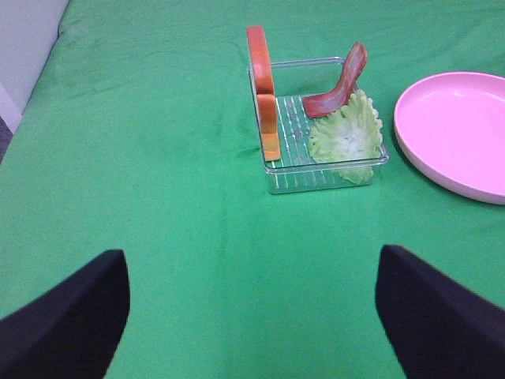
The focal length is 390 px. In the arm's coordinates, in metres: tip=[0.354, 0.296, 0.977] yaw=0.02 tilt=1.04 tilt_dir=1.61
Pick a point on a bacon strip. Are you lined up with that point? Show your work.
Bacon strip: pixel (339, 83)
Spot straight below the gripper: below the picture
Gap right in the picture ~ 0.117 m
Gap up in the picture ~ 0.370 m
Picture right, in the arm's axes = (cos(yaw), sin(yaw)) = (cos(0.02), sin(0.02)) = (1.000, 0.020)
Picture up, in the arm's axes = (-sin(yaw), cos(yaw)) = (-0.020, 1.000)
Move = gap right * picture right + gap up * picture up = 0.117 * (1.000, 0.020) + 0.370 * (-0.020, 1.000) = (0.110, 0.372) m
Goal = tip + move = (0.354, 0.296) + (0.110, 0.372) = (0.464, 0.668) m
Distance to move = sqrt(0.110**2 + 0.372**2) = 0.388 m
Lined up (within 0.02 m)? 0.388 >= 0.02, so no
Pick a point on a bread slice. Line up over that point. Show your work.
Bread slice: pixel (262, 80)
Spot straight below the gripper: below the picture
Gap right in the picture ~ 0.010 m
Gap up in the picture ~ 0.268 m
Picture right, in the arm's axes = (cos(yaw), sin(yaw)) = (cos(0.02), sin(0.02)) = (1.000, 0.020)
Picture up, in the arm's axes = (-sin(yaw), cos(yaw)) = (-0.020, 1.000)
Move = gap right * picture right + gap up * picture up = 0.010 * (1.000, 0.020) + 0.268 * (-0.020, 1.000) = (0.005, 0.268) m
Goal = tip + move = (0.354, 0.296) + (0.005, 0.268) = (0.359, 0.564) m
Distance to move = sqrt(0.005**2 + 0.268**2) = 0.268 m
Lined up before the move (within 0.02 m)? 0.268 >= 0.02, so no
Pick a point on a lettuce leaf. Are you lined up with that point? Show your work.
Lettuce leaf: pixel (346, 136)
Spot straight below the gripper: below the picture
Gap right in the picture ~ 0.118 m
Gap up in the picture ~ 0.288 m
Picture right, in the arm's axes = (cos(yaw), sin(yaw)) = (cos(0.02), sin(0.02)) = (1.000, 0.020)
Picture up, in the arm's axes = (-sin(yaw), cos(yaw)) = (-0.020, 1.000)
Move = gap right * picture right + gap up * picture up = 0.118 * (1.000, 0.020) + 0.288 * (-0.020, 1.000) = (0.112, 0.290) m
Goal = tip + move = (0.354, 0.296) + (0.112, 0.290) = (0.466, 0.586) m
Distance to move = sqrt(0.112**2 + 0.290**2) = 0.311 m
Lined up (within 0.02 m)? 0.311 >= 0.02, so no
